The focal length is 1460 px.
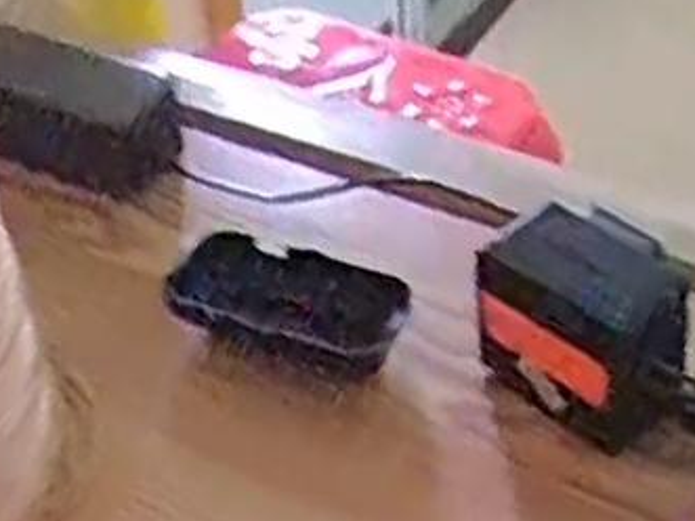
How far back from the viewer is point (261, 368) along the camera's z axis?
2.111 ft

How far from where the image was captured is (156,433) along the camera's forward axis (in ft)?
2.059

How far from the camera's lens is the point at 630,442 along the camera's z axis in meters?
0.579

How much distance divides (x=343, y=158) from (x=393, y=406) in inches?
7.57

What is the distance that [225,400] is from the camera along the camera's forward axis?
64.2 centimetres

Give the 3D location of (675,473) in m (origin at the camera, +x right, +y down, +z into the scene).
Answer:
(0.127, 0.083, 0.570)

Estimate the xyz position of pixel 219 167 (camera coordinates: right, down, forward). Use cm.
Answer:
(-6.6, -4.8, 75.0)

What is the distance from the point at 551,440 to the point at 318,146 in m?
0.251

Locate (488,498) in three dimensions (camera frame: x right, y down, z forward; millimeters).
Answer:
(56, 95, 582)

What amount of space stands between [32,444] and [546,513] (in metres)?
0.208

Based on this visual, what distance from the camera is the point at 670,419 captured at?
0.565 m

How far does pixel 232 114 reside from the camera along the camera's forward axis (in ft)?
2.646

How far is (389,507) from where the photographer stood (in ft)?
1.931

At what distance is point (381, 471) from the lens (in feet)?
1.971

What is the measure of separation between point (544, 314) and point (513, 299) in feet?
0.049

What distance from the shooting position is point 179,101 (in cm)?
80.0

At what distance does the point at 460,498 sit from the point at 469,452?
2.2cm

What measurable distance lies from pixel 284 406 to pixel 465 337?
0.279ft
